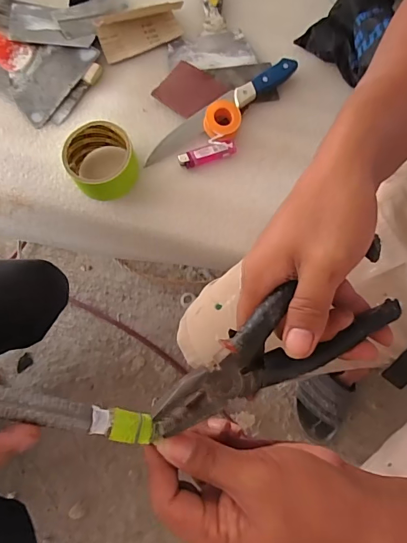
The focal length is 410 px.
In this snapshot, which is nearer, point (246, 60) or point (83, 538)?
point (246, 60)

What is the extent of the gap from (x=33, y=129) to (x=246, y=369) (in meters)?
0.487

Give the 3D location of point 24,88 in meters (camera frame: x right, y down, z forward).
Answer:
(-0.252, -0.259, 0.576)

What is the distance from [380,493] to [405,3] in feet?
1.192

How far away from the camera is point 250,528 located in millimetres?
224

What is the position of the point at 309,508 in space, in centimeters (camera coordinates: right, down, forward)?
(5.7, 12.7, 21.9)

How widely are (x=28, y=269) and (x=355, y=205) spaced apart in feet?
2.184

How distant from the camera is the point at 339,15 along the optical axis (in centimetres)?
60.9

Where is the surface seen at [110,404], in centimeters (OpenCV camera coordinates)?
(-21.7, 31.1, 95.5)

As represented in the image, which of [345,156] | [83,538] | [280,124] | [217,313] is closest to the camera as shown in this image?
[345,156]

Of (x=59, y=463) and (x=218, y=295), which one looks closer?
(x=218, y=295)

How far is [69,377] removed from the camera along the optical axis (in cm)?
95.2

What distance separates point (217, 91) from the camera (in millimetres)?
581

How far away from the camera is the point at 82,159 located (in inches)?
21.41

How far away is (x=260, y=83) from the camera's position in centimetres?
57.7

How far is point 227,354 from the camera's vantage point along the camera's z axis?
241 mm

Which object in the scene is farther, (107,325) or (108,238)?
(107,325)

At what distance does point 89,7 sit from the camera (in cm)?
62.6

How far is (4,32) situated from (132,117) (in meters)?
0.231

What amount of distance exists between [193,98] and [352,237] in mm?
429

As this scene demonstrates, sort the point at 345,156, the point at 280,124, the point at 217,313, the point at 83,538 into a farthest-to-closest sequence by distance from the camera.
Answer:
the point at 83,538 > the point at 280,124 > the point at 217,313 > the point at 345,156

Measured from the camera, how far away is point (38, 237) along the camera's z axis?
2.024 feet

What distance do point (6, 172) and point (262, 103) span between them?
0.373 m
